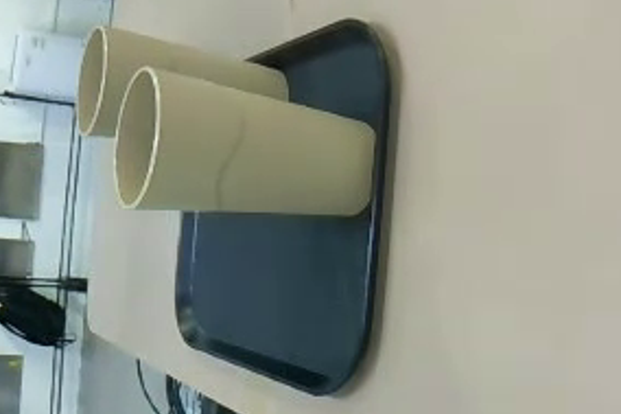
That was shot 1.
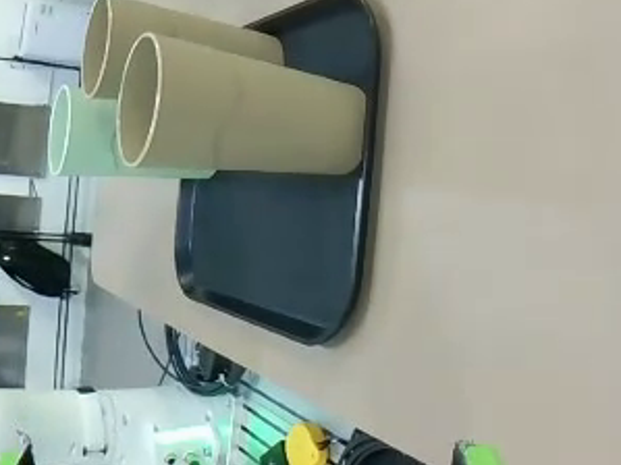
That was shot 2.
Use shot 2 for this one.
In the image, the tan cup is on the left.
